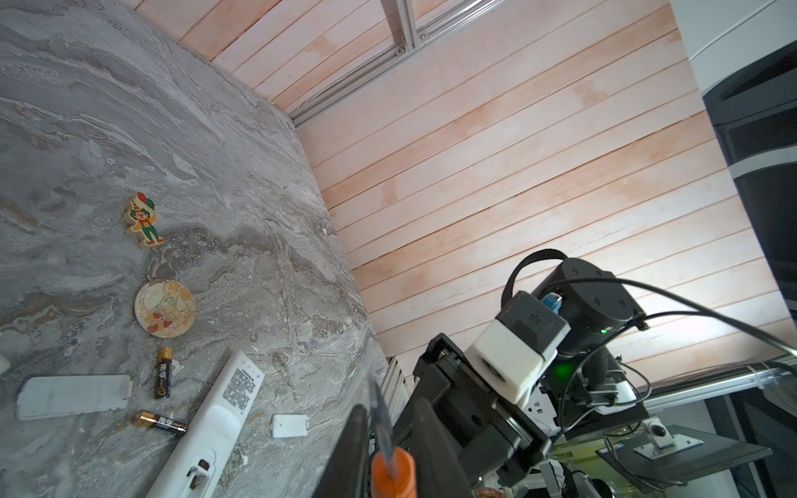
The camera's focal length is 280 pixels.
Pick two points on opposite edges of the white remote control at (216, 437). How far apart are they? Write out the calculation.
Actual size ≈ 4.7 cm
Opposite edges: (190, 422), (232, 447)
Apparent size = sqrt((232 - 190)^2 + (447 - 422)^2) = 49 px
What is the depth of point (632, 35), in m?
0.652
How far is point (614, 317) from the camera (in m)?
0.201
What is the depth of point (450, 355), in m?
0.216
